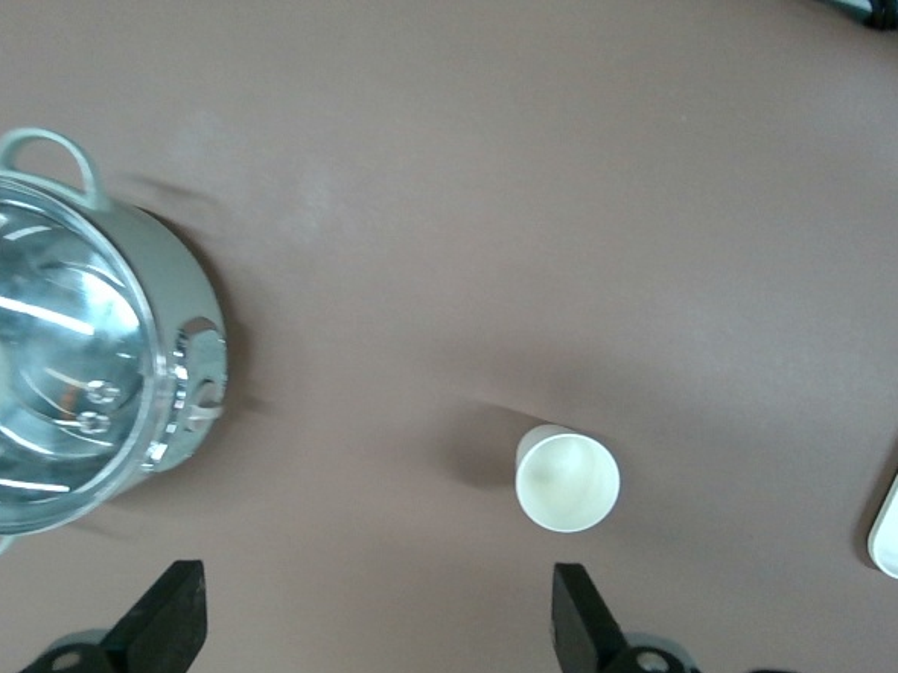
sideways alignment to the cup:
Right by 131 mm.
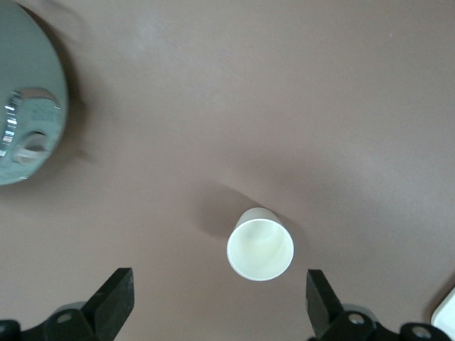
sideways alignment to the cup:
Right by 29 mm.
